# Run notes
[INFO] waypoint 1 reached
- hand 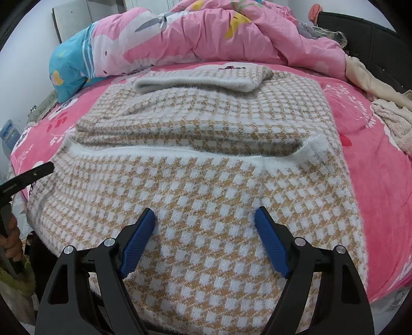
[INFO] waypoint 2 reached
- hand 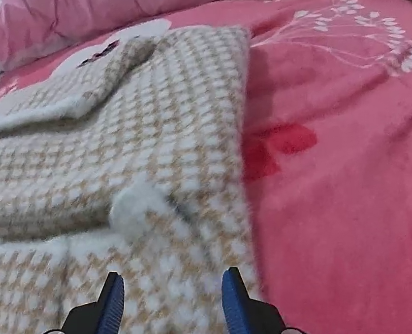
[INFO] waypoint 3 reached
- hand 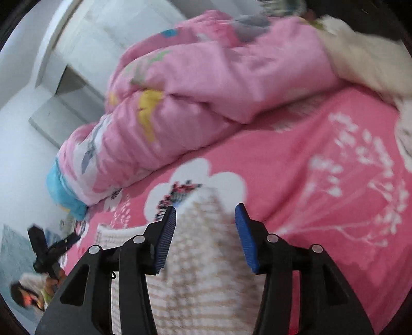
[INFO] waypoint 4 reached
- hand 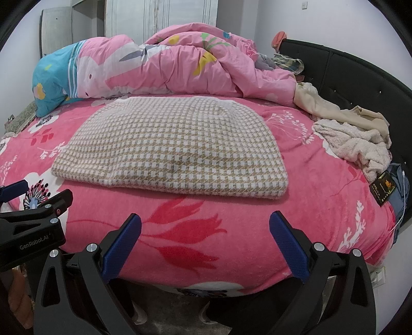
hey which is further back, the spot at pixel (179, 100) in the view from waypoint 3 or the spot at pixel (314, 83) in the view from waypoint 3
That's the spot at pixel (179, 100) in the view from waypoint 3.

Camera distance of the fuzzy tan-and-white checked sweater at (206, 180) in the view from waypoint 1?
12.8 cm or so.

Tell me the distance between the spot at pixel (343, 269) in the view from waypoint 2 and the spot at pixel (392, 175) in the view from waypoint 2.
Looks like 7.1 cm.

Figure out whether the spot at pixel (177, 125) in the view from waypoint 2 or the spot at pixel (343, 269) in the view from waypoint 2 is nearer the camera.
That's the spot at pixel (343, 269) in the view from waypoint 2.

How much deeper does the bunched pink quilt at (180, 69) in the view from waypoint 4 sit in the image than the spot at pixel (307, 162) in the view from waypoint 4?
18.0 cm behind.

